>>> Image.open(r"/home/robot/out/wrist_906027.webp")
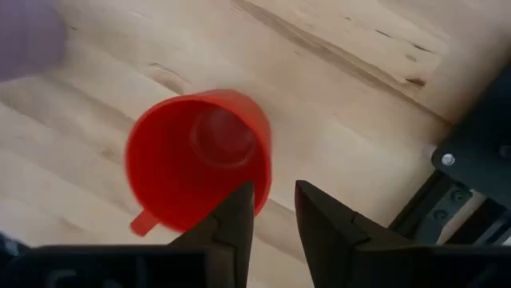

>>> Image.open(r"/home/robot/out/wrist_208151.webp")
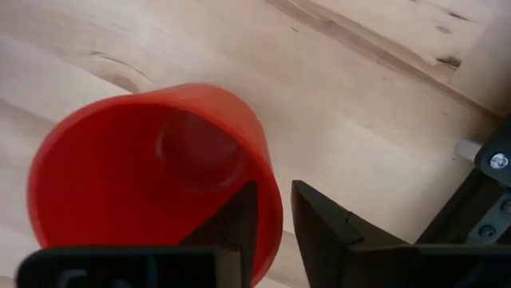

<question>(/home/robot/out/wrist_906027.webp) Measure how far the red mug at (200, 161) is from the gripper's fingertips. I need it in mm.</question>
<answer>139 mm</answer>
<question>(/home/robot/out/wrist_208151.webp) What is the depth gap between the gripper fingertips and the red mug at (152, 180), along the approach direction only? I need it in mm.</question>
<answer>41 mm</answer>
